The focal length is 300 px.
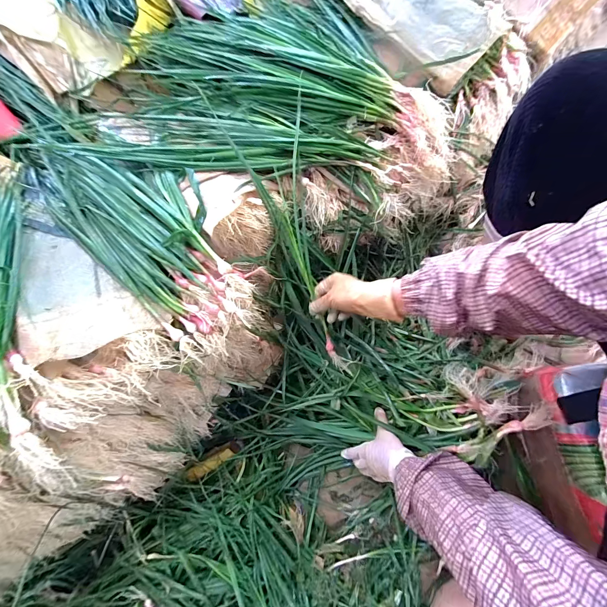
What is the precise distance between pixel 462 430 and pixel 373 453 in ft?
0.540

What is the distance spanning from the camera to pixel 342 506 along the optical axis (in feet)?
2.037

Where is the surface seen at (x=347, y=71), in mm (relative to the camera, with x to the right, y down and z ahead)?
(79, -421, 543)

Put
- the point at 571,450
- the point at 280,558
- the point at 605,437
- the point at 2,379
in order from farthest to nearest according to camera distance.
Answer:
the point at 280,558 > the point at 571,450 > the point at 2,379 > the point at 605,437

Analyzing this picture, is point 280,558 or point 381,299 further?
point 280,558

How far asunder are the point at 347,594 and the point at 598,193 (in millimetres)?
729

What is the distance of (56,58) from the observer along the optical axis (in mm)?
665

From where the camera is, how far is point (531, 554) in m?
0.282

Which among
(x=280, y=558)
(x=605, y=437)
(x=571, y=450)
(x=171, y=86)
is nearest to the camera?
(x=605, y=437)

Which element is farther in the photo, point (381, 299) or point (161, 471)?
point (161, 471)

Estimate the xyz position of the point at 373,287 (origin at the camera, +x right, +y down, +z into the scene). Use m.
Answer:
(0.105, -0.024, 0.449)

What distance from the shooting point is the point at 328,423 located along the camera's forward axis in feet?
1.979

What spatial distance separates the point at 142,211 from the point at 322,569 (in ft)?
2.238

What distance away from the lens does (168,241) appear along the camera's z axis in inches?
17.04

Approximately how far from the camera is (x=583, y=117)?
12.62 inches

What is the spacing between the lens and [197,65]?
582 mm

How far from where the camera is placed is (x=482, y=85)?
0.633m

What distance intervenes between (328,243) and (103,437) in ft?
1.616

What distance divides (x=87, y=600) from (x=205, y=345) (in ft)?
1.681

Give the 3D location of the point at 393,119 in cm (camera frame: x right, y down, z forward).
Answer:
(16.6, -33.9, 55.2)

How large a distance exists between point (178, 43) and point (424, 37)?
0.491 meters

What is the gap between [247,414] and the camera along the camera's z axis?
2.070 feet

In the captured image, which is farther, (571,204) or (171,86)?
(171,86)
